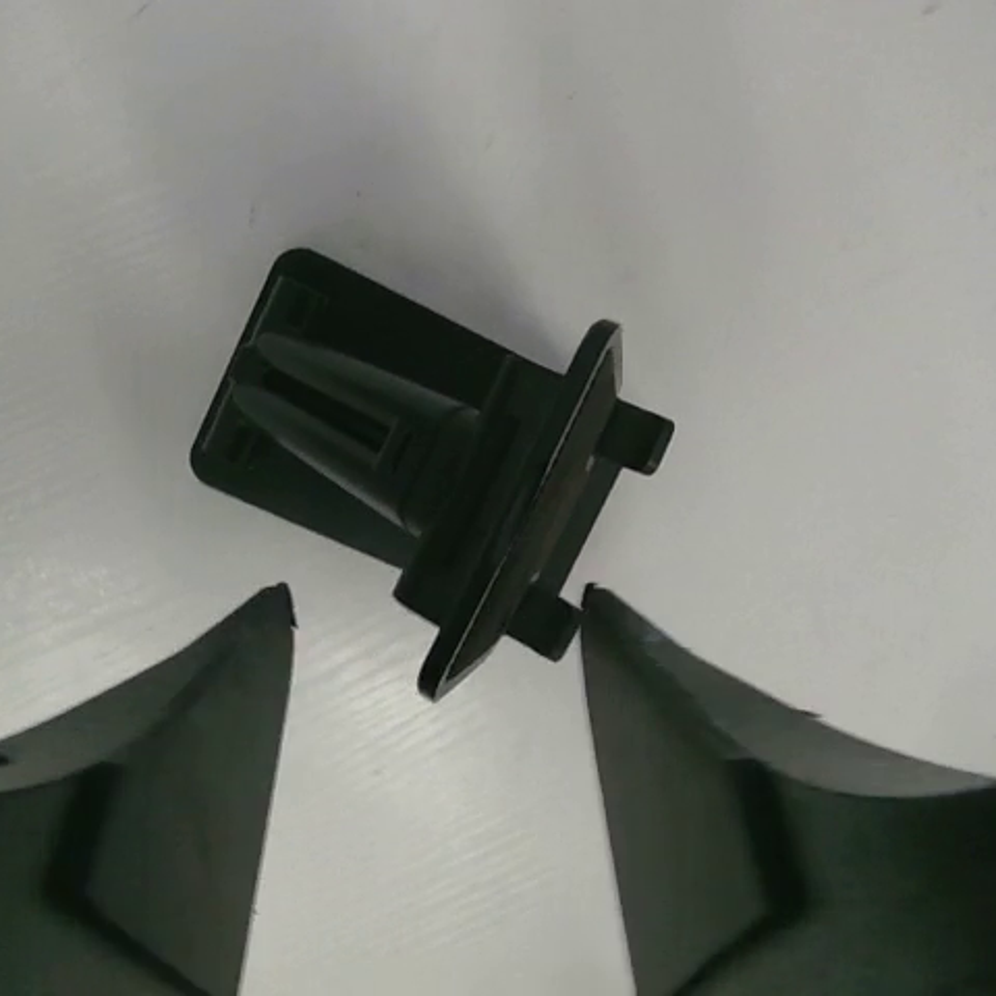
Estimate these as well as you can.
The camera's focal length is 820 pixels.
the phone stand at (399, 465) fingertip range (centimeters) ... 3.2
